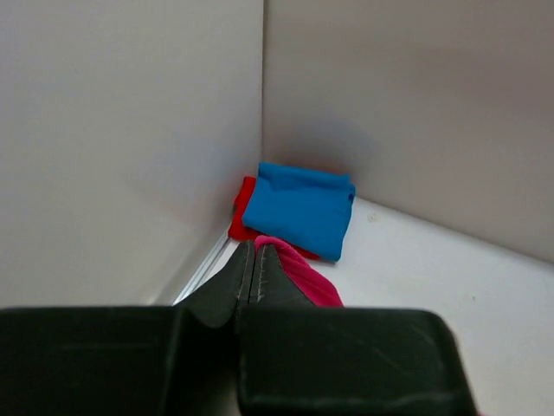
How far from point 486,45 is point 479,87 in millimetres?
69

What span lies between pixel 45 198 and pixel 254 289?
33.9cm

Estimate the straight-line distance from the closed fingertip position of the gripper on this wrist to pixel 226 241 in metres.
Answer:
0.610

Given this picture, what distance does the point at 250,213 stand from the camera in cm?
69.6

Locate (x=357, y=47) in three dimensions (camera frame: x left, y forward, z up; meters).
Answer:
(-0.162, 0.630, 0.306)

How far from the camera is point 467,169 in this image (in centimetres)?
69.6

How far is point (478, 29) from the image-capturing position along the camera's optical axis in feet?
1.755

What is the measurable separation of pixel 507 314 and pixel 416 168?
34.0 centimetres

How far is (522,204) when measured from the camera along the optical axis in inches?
27.35

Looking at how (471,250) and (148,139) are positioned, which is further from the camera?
(471,250)

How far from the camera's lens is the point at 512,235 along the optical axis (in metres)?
0.751

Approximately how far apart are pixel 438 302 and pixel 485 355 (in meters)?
0.115

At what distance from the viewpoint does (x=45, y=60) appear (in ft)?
0.977

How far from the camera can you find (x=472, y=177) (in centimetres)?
70.3

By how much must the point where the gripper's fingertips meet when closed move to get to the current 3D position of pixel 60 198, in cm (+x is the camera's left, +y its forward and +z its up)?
(22.0, 21.1, 3.0)

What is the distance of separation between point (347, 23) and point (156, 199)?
0.459m

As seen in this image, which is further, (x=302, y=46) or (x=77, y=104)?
(x=302, y=46)

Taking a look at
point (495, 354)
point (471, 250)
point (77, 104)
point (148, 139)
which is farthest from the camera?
point (471, 250)

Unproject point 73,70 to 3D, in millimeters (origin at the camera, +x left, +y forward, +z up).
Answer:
(191, 326, 136)

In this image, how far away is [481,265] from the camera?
0.736m

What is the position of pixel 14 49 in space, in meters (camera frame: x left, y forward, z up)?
(0.207, 0.272, 0.131)

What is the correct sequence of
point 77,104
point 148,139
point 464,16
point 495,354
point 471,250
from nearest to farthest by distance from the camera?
point 77,104 < point 148,139 < point 464,16 < point 495,354 < point 471,250

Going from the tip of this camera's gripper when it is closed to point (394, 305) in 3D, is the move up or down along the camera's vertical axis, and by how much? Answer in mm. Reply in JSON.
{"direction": "down", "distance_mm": 168}

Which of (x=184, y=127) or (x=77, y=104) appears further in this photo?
(x=184, y=127)

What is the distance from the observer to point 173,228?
0.603 m

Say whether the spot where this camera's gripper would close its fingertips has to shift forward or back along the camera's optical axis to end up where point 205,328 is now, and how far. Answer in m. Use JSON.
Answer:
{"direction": "back", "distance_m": 0.106}

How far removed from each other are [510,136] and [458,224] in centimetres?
24.4
